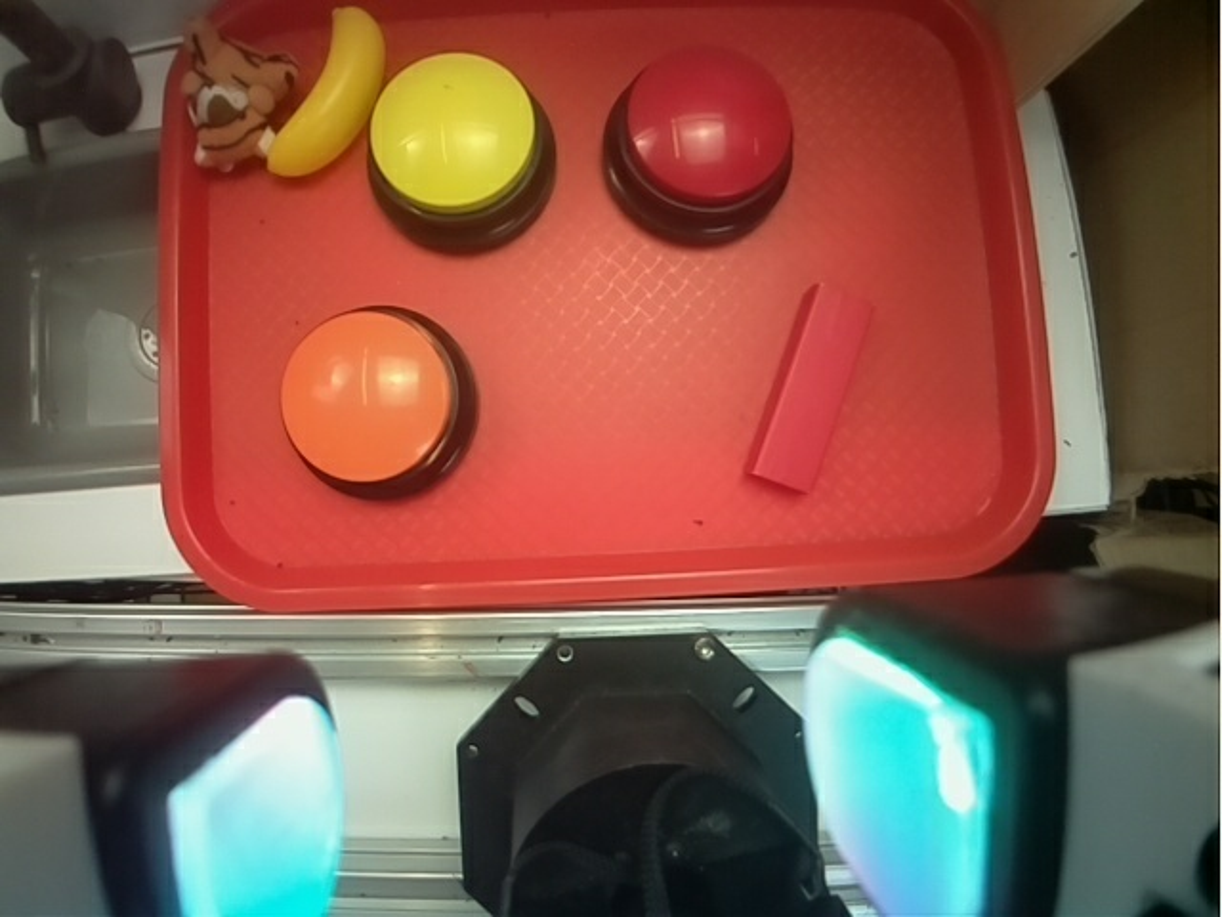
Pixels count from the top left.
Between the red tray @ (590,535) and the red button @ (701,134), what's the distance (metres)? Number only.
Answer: 0.183
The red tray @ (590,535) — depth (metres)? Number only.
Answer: 0.296
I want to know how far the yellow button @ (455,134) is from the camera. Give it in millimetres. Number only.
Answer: 269
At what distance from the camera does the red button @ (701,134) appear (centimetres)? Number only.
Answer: 26.4
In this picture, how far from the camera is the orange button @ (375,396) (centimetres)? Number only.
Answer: 26.6
